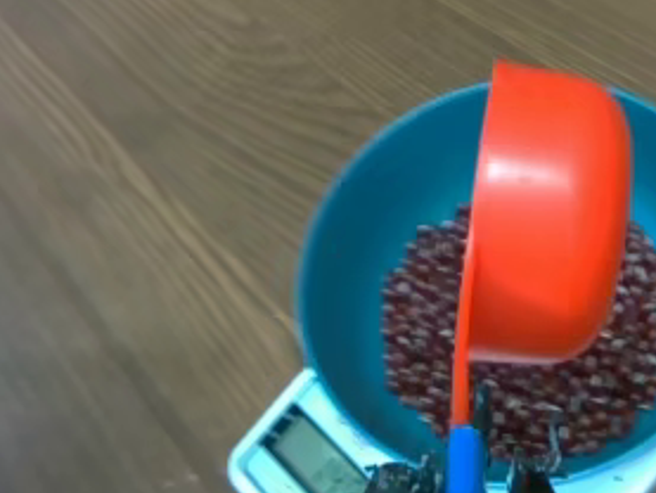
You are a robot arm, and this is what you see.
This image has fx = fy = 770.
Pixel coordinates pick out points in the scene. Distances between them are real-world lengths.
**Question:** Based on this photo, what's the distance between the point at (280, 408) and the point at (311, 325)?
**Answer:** 3.6 in

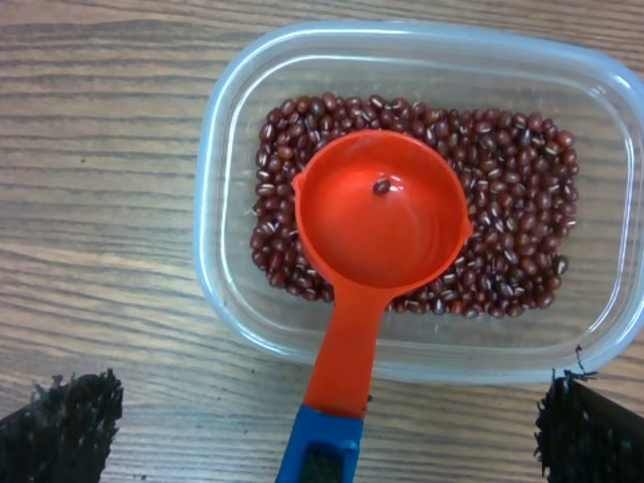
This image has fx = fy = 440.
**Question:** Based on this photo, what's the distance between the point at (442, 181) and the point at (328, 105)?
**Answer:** 2.2 in

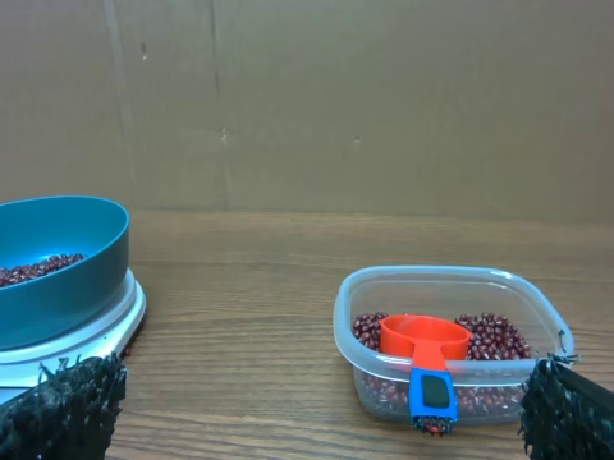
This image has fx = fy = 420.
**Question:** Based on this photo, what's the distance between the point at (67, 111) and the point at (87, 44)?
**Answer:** 4.1 in

